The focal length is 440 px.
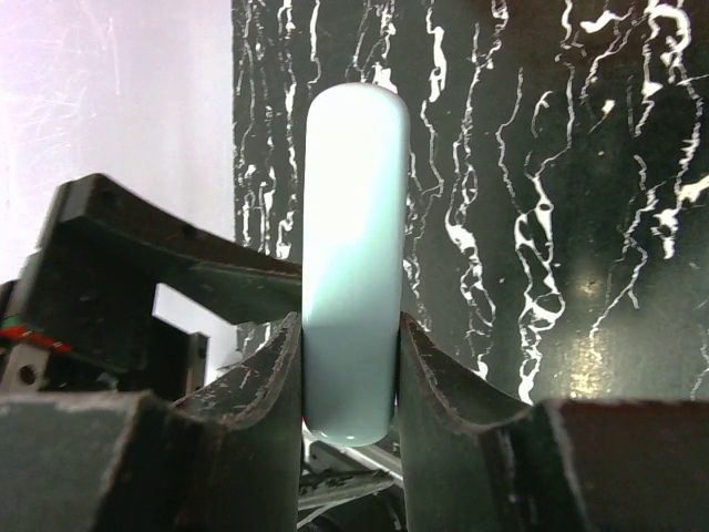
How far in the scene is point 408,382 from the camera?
112 millimetres

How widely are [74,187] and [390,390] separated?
0.434 ft

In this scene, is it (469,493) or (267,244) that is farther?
(267,244)

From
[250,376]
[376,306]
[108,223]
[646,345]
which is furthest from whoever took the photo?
[646,345]

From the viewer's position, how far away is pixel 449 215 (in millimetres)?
326

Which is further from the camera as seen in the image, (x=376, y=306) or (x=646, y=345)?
(x=646, y=345)

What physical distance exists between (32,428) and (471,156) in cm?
31.0

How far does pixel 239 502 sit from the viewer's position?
0.207 ft

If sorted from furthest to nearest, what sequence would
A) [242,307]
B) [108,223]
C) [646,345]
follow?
[646,345] → [242,307] → [108,223]

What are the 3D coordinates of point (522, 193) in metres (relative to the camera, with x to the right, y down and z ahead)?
(0.108, -0.051, 0.286)

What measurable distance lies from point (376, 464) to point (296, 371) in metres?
0.339

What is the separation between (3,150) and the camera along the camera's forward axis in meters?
0.404

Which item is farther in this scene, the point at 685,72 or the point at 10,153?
the point at 10,153

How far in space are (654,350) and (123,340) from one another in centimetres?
26.8

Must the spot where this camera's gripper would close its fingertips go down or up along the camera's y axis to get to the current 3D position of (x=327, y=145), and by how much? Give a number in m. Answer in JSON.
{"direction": "up", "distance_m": 0.051}

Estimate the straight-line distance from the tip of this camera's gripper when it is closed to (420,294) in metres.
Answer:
0.209

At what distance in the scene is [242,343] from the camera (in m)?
0.557

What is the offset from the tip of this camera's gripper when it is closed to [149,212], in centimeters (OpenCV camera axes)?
(-7.9, -4.2, 1.7)

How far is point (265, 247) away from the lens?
498mm

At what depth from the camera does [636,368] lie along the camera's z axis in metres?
0.250

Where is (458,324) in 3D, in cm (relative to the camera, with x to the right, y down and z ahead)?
(7.5, 4.1, 33.0)

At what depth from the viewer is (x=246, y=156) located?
50.4 cm

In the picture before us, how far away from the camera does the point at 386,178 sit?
0.363 ft

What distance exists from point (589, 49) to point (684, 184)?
0.309 feet

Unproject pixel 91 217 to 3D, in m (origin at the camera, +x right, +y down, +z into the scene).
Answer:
(-0.092, -0.018, 0.147)

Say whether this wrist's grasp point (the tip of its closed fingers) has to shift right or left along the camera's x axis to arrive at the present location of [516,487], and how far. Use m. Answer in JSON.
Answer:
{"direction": "right", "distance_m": 0.020}
